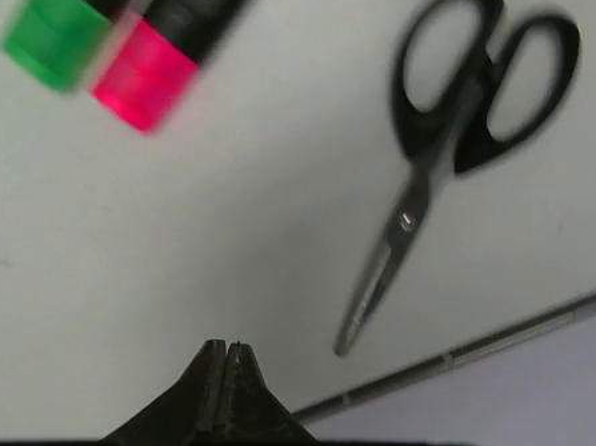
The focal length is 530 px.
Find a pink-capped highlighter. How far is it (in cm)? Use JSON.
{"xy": [144, 84], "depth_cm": 18.3}
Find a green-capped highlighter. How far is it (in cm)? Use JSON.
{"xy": [51, 31], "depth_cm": 17.5}
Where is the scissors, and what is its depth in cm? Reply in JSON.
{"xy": [414, 211], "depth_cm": 21.5}
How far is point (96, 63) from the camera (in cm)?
19.3
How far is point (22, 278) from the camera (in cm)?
23.5
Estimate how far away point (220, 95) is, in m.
0.199
